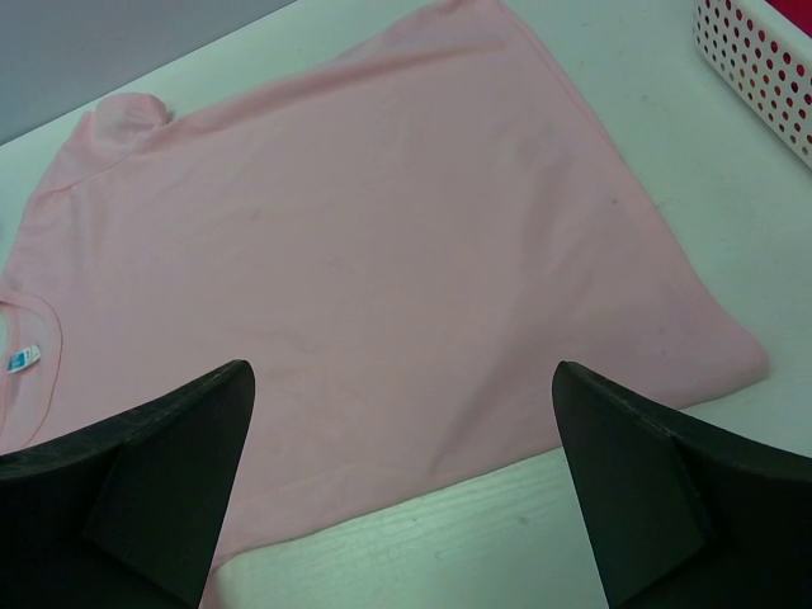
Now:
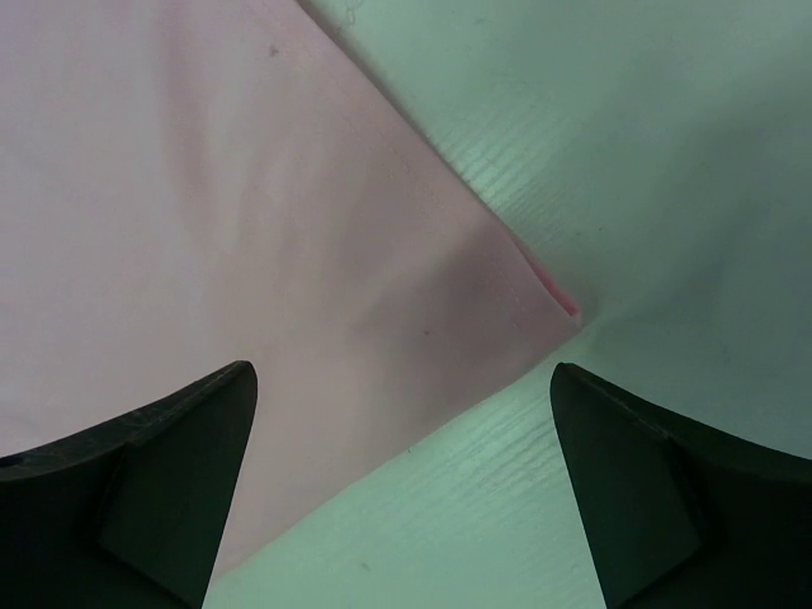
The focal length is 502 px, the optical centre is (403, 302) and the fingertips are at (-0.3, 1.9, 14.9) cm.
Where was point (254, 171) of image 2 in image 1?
[577, 247]
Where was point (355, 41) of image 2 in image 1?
[665, 212]
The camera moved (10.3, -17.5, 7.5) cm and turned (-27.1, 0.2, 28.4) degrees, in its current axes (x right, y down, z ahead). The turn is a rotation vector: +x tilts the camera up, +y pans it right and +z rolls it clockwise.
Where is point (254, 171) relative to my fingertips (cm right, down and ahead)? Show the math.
Match in image 1: (577, 247)
Lens distortion: small
Corrected for the turn = (577, 247) rotated by (27.1, -0.2, -28.4) degrees = (490, -121)
Parallax in y = -121 - 171 = -292 px
Pixels from centre = -121 - 302 = -423 px
Depth = (focal length × move down - pixels from centre × move ahead) / parallax = (502 × (-17.5) - (-423) × 7.5) / (-292) = (-8785 - (-3172.5)) / (-292) = -5612.5 / (-292) = 19.2 cm
Right of the camera = (x - centre x) × depth / focal length = (254 - 403) × 19.2 / 502 = -5.7 cm
Down from the camera = (y - centre y) × depth / focal length = (171 - 302) × 19.2 / 502 = -5.0 cm
Offset = (right, down, depth) - fingertips = (-5.7, -5.0, 19.2) - (-0.3, 1.9, 14.9) = (-5.4, -6.9, 4.3) cm
If I closed now, would that point be between the fingertips? no
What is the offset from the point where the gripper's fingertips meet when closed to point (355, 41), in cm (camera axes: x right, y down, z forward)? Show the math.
Match in image 1: (665, 212)
Lens distortion: small
Corrected for the turn = (665, 212) rotated by (27.1, -0.2, -28.4) degrees = (577, -238)
Parallax in y = -238 - 41 = -279 px
Pixels from centre = -238 - 302 = -540 px
Depth = (focal length × move down - pixels from centre × move ahead) / parallax = (502 × (-17.5) - (-540) × 7.5) / (-279) = (-8785 - (-4050)) / (-279) = -4735 / (-279) = 17.0 cm
Right of the camera ≈ -1.6 cm
Down from the camera ≈ -9.0 cm
Offset = (right, down, depth) - fingertips = (-1.6, -9.0, 17.0) - (-0.3, 1.9, 14.9) = (-1.3, -10.9, 2.1) cm
If I closed now, would that point be between the fingertips? no
